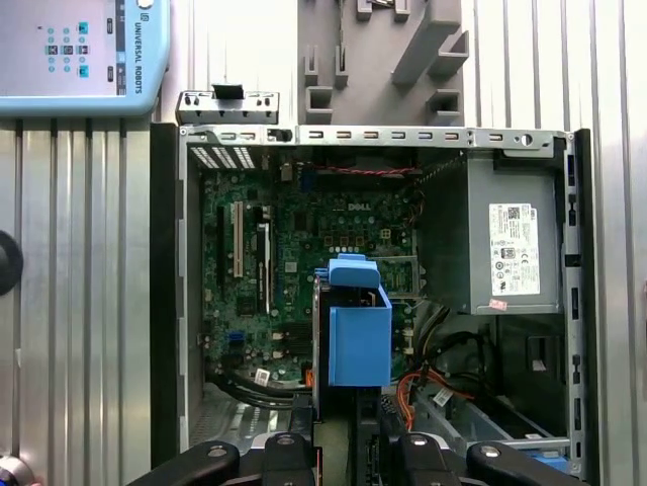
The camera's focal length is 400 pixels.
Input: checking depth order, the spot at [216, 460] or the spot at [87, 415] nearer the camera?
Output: spot at [216, 460]
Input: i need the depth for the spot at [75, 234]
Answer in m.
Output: 0.467
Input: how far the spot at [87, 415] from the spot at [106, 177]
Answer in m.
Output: 0.280
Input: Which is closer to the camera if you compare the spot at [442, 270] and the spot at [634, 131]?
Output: spot at [442, 270]
